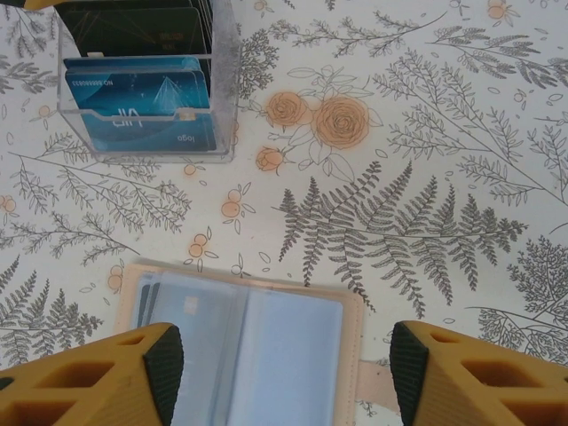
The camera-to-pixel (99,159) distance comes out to 26.2 centimetres.
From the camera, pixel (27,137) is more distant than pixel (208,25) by 6.1 centimetres.
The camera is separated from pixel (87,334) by 23.9 centimetres.
